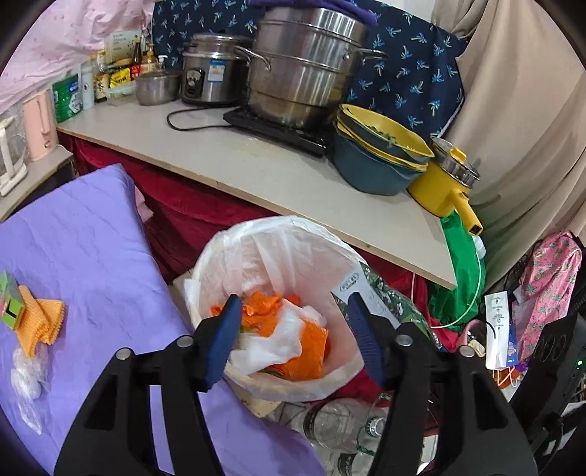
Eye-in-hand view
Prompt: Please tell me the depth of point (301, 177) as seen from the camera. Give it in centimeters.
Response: I'd estimate 44 cm.

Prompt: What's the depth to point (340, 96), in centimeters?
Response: Looks like 47 cm.

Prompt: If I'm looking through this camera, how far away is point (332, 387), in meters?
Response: Close to 0.20 m.

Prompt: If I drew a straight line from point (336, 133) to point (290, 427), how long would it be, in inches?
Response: Around 41 in.

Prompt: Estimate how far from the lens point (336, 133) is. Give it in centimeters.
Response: 46 cm from the camera.

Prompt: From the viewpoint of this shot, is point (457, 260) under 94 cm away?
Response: Yes.

